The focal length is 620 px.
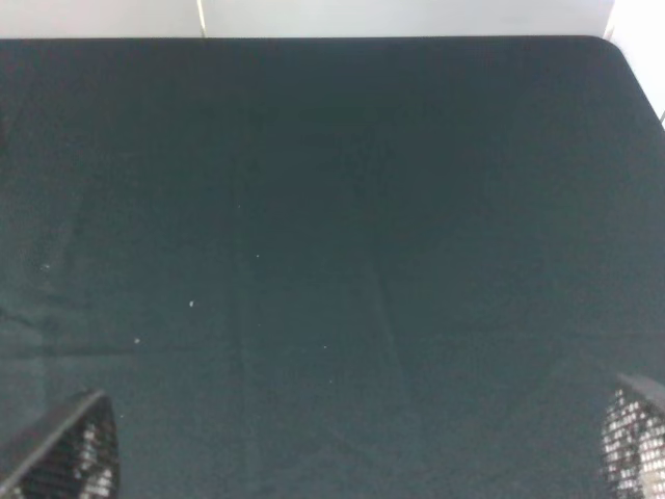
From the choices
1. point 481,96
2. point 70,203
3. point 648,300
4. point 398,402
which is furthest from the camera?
point 481,96

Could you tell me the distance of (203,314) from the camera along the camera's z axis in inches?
16.35

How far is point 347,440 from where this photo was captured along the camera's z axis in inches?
14.16

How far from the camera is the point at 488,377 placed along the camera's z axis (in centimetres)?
38.7

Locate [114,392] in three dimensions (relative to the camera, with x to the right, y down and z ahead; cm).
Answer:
(-12.9, 8.3, 37.8)

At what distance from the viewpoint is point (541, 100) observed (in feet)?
1.88

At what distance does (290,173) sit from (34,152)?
21.1 cm

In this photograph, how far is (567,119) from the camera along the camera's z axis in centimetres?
55.5

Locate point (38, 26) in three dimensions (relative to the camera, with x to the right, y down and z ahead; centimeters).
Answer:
(-28.7, -22.4, 62.3)

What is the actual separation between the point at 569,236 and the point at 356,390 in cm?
20.5

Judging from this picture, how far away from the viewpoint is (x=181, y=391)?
0.38 meters

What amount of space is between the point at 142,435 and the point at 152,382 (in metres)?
0.03

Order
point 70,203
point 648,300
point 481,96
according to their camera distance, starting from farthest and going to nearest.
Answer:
point 481,96
point 70,203
point 648,300

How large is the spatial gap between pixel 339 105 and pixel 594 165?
0.730 ft

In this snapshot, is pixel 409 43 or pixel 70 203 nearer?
pixel 70 203

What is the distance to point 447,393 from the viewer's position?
14.93 inches

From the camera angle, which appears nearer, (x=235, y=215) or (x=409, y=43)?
(x=235, y=215)

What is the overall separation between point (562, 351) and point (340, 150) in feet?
0.79

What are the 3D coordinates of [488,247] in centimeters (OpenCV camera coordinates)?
(11.5, -0.4, 45.6)

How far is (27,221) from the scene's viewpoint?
46.8cm

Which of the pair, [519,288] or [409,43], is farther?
[409,43]

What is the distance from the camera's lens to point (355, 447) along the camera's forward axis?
0.36 m

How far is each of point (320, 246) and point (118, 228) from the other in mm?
150
